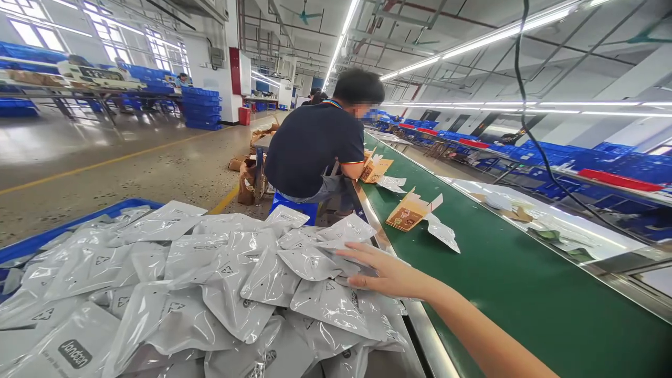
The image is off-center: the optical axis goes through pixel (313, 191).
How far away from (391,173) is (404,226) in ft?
2.38

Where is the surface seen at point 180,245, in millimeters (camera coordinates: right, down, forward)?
(-231, 125, 289)

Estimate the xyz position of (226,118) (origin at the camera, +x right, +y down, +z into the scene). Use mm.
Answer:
(-2270, -2562, 4357)

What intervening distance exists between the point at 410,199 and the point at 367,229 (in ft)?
0.64

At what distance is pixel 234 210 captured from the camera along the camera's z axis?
1.51 meters

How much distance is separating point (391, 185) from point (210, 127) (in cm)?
464.9

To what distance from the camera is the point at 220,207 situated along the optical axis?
1.52 m

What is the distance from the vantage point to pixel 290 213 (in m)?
0.47

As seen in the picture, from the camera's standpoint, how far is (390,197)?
77.1 cm

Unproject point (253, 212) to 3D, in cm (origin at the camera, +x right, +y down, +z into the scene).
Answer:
(-53.8, 25.5, 150.7)

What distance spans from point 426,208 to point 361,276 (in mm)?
362

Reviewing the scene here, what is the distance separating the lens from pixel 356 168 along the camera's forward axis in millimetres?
796

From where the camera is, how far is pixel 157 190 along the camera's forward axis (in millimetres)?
1630

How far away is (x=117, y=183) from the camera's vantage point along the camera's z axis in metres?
1.66

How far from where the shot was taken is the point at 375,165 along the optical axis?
0.76m

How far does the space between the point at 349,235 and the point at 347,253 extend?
6.20 inches

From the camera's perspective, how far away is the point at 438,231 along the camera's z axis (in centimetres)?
52.1
